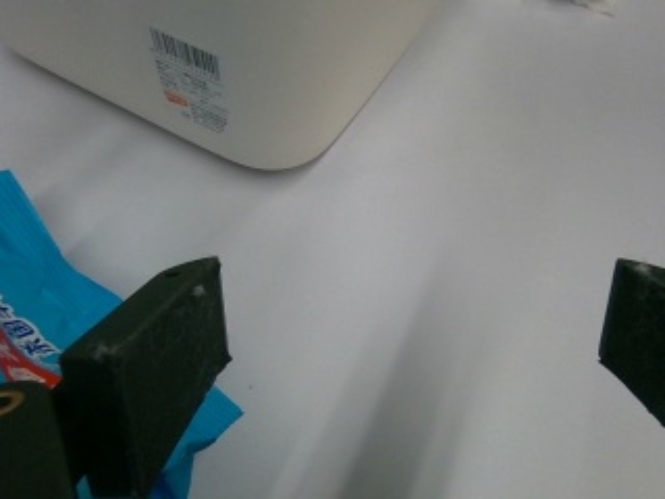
Q: What's the 3D distance the surface at (632, 53) to the box seen at (277, 71)?
a. 510 millimetres b. 290 millimetres
A: b
Q: distance camera the box seen at (277, 71)
a. 64 millimetres b. 140 millimetres
A: b
Q: What distance is the surface at (491, 100) from the camera at?
a. 171 millimetres b. 116 millimetres c. 251 millimetres d. 369 millimetres
A: c
Q: Which one is deeper in the image, the surface at (597, 360) or the surface at (601, 90)?
a. the surface at (601, 90) b. the surface at (597, 360)
A: a
